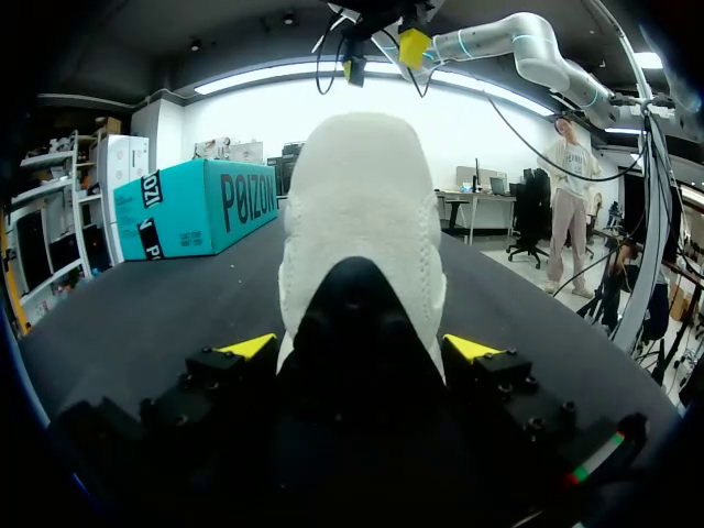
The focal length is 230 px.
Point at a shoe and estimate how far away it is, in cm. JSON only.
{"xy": [362, 209], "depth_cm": 7.6}
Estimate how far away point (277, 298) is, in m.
0.20
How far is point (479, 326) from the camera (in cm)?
14.8
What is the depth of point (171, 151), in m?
2.41
